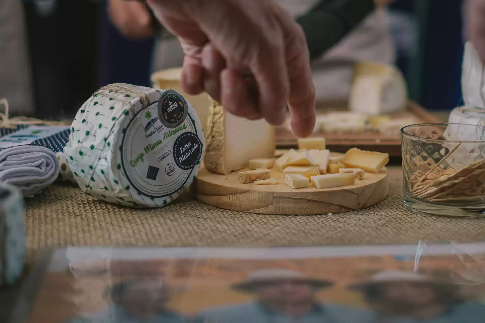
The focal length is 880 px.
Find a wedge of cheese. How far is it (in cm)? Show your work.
Pixel: (235, 140)
Edge pixels: (205, 140), (274, 140)
Size in the image = 274 - 205 = 69 px
Physical size ≈ 6.5 cm
Depth = focal length * physical size / size in the image = 880 * 6.5 / 69 = 82.9 cm
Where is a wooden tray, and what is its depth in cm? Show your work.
Pixel: (286, 196)
Edge pixels: (195, 192), (384, 196)
Size in the image = sqrt((384 - 195)^2 + (196 - 192)^2) = 189 px
Physical size ≈ 16.4 cm
Depth = focal length * physical size / size in the image = 880 * 16.4 / 189 = 76.4 cm
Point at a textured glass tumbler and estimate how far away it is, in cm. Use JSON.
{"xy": [452, 168], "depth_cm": 74.4}
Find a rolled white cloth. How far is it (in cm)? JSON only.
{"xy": [23, 168], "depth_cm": 74.9}
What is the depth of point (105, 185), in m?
0.75
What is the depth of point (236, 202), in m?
0.77
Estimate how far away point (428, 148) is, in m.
0.75
